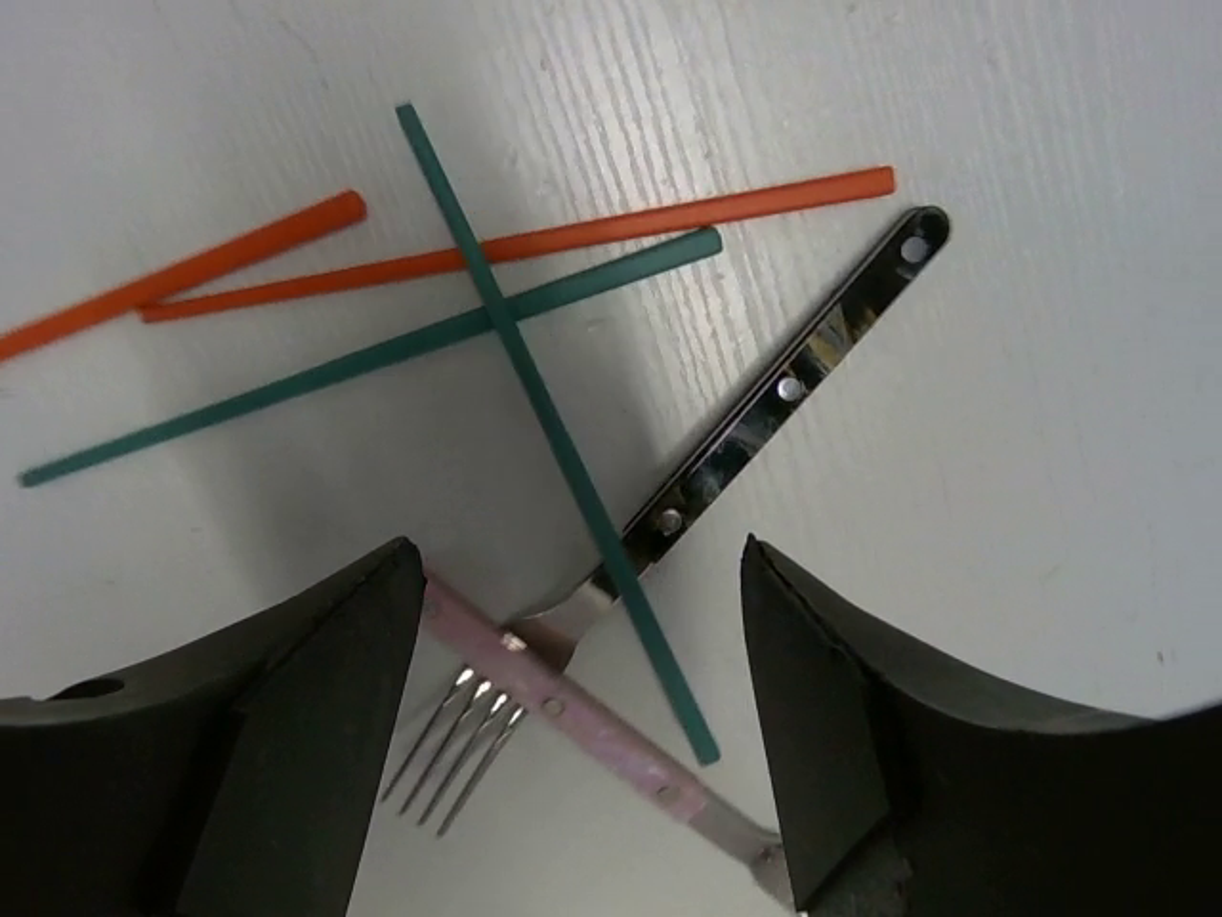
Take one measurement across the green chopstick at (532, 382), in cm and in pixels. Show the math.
True size ≈ 19.0 cm
Edges: (402, 105), (711, 762)
Size in pixels = √((711 − 402)² + (762 − 105)²) = 726 px
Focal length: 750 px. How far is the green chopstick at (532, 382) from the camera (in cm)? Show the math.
Depth = focal length × true size ÷ size in pixels = 750 × 19.0 ÷ 726 = 19.6 cm
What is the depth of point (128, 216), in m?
0.176
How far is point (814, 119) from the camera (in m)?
0.181
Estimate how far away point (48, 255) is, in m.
0.177
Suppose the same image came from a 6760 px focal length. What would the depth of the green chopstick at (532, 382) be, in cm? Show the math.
Depth = focal length × true size ÷ size in pixels = 6760 × 19.0 ÷ 726 = 176.9 cm
